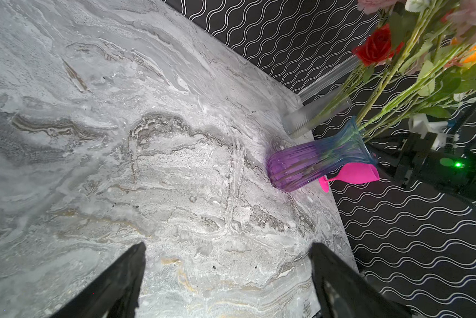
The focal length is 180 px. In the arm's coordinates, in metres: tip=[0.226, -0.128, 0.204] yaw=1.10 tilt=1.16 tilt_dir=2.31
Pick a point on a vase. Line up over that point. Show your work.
Vase: at (298, 164)
Going straight down, the gripper lands at: (124, 270)
Error right in the picture ≈ 0.307 m
Error up in the picture ≈ 0.207 m
Picture right, in the arm's axes = (cos(yaw), sin(yaw)) = (cos(1.10), sin(1.10)) = (0.454, 0.891)
Picture up, in the arm's axes = (-sin(yaw), cos(yaw)) = (-0.891, 0.454)
Move = error right × picture right + error up × picture up = 0.307 × (0.454, 0.891) + 0.207 × (-0.891, 0.454) = (-0.045, 0.368) m
New position = tip + move = (0.226, -0.128) + (-0.045, 0.368) = (0.181, 0.240) m
Length of the move = √((-0.045)² + 0.368²) = 0.371 m
Lined up to begin with (within 0.02 m)? 0.371 ≥ 0.02, so no
